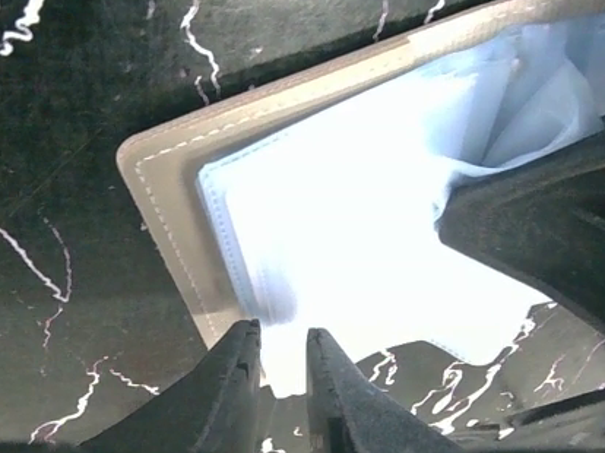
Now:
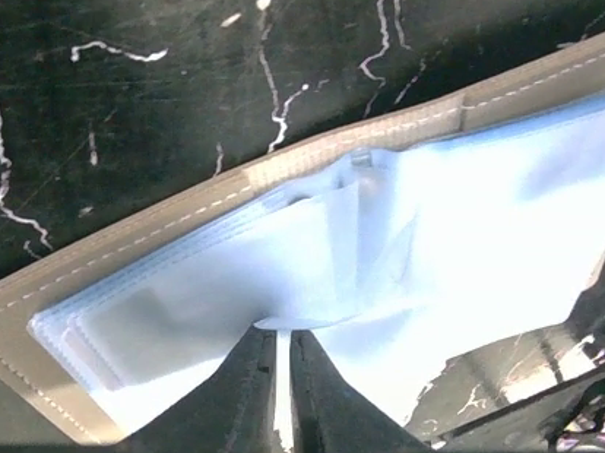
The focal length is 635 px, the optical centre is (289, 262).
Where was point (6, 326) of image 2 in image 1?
[170, 169]
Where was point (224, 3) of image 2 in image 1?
out of view
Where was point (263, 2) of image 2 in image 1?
out of view
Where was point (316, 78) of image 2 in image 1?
out of view
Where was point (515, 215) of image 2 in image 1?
out of view
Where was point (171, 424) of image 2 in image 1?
on the gripper
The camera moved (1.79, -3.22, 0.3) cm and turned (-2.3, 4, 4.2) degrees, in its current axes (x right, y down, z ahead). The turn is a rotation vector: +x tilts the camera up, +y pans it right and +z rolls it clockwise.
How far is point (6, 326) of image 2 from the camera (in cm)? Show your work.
Same point in image 1: (170, 169)
Lens distortion: small
With the camera's turn undone = (170, 169) rotated by (2.3, -4, -4.2) degrees = (115, 152)
Parallax in y = 152 - 326 = -174 px
Pixels from centre = 152 - 262 = -110 px
Depth = (focal length * move down - pixels from centre * move ahead) / parallax = (635 * (-3.22) - (-110) * 0.3) / (-174) = (-2044.7 - (-33)) / (-174) = -2011.7 / (-174) = 11.6 cm
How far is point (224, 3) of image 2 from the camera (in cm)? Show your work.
Same point in image 1: out of view, so can't triangulate
Depth: about 8.9 cm
